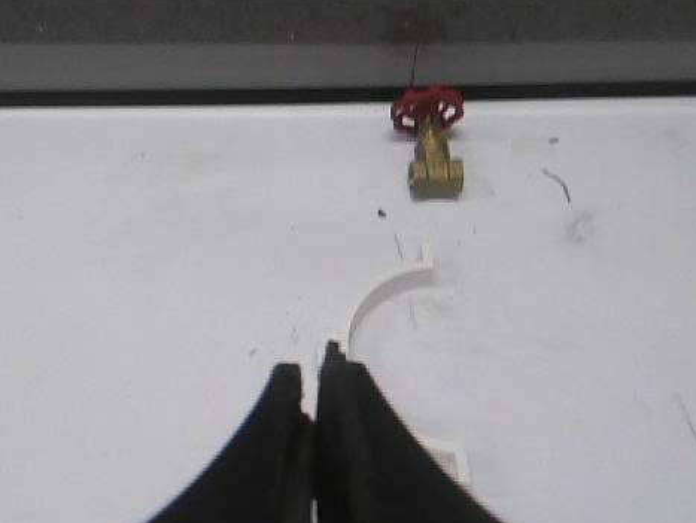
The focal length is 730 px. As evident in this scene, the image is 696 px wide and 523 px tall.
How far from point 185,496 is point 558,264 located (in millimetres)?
411

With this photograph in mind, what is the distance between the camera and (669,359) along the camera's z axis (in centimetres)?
42.5

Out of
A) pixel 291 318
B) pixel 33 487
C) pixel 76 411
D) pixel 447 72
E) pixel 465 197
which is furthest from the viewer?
pixel 447 72

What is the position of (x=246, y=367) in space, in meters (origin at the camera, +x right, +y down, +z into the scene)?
(-0.057, 0.059, 0.410)

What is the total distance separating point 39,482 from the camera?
364mm

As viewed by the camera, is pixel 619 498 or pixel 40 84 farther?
pixel 40 84

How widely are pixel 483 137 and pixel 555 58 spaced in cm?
7.5

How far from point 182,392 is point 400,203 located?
0.191 m

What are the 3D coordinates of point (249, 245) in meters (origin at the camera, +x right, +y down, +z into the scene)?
(-0.063, -0.010, 0.463)

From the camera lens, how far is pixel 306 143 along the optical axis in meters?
0.523

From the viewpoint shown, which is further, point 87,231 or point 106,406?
point 87,231

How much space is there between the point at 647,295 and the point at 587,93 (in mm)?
184

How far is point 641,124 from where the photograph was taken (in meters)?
0.548

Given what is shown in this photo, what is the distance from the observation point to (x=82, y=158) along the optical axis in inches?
19.81

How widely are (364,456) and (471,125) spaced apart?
477 millimetres

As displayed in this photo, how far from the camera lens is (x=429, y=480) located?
86 mm

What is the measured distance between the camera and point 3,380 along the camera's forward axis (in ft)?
1.302

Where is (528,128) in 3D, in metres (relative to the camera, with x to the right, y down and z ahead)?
(0.132, -0.098, 0.541)

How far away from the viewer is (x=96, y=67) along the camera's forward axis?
0.511m

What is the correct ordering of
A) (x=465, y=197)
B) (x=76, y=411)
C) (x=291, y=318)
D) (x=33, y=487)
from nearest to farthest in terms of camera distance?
(x=33, y=487) < (x=76, y=411) < (x=291, y=318) < (x=465, y=197)

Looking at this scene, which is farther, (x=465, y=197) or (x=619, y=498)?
(x=465, y=197)

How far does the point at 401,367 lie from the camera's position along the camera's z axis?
0.414 m

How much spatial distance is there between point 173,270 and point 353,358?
126 millimetres
